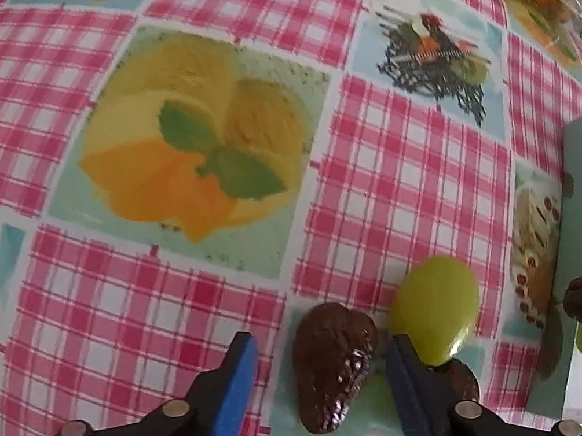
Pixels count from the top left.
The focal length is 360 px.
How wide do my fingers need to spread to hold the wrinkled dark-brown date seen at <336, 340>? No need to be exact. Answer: 3 cm, roughly.
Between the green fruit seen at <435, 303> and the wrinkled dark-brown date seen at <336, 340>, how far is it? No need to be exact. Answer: Close to 4 cm.
